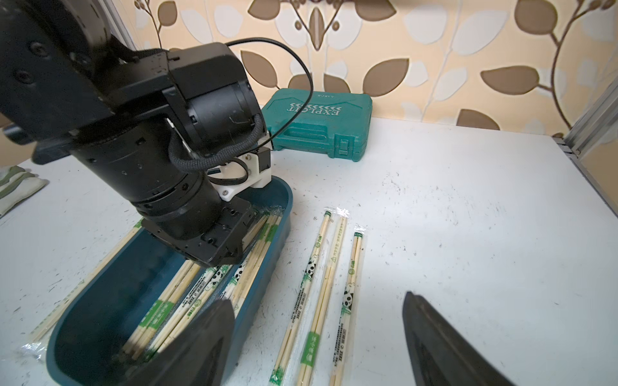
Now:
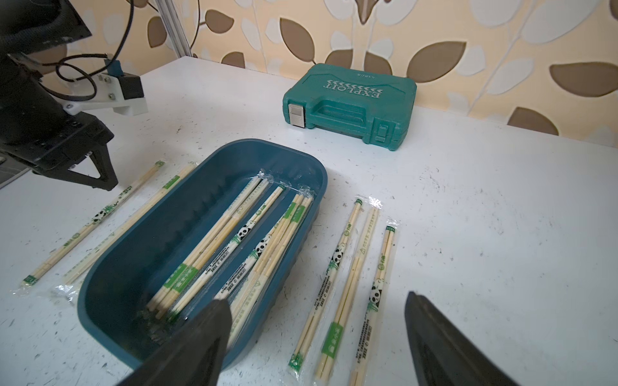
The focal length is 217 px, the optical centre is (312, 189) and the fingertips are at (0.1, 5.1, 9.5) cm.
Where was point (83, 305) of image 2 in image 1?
[53, 357]
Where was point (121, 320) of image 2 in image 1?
[96, 367]
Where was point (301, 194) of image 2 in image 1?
[274, 214]
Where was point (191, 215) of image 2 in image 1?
[164, 250]
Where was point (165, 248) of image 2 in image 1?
[138, 287]
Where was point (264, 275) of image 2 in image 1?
[242, 298]
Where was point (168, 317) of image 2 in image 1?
[145, 356]
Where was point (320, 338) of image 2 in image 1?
[298, 349]
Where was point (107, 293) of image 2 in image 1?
[79, 342]
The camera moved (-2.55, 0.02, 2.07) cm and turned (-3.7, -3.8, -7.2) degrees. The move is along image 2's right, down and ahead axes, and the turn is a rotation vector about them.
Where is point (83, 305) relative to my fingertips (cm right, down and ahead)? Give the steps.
Same point in image 1: (53, 357)
Lens distortion: small
Corrected for the turn = (53, 357) rotated by (3.7, 3.8, 7.2) degrees = (79, 296)
Disparity in y = 296 - 305 = -9 px, too small to triangulate
Estimated depth ≈ 17.9 cm
Right of the camera ≈ -19.0 cm
Down from the camera ≈ 9.0 cm
From the fingertips = (right, down, depth) - fingertips = (-19.0, 9.0, 17.9) - (0.1, 5.1, 9.5) = (-19.1, 3.9, 8.4) cm
Between the fingers? no
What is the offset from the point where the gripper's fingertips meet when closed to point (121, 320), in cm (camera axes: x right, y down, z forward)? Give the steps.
Same point in image 1: (96, 367)
Lens distortion: small
Corrected for the turn = (96, 367) rotated by (3.7, 3.8, 7.2) degrees = (114, 311)
Disparity in y = 311 - 320 = -9 px, too small to triangulate
Estimated depth ≈ 21.0 cm
Right of the camera ≈ -18.6 cm
Down from the camera ≈ 11.9 cm
From the fingertips = (right, down, depth) - fingertips = (-18.6, 11.9, 21.0) - (0.1, 5.1, 9.5) = (-18.7, 6.8, 11.5) cm
Between the fingers? no
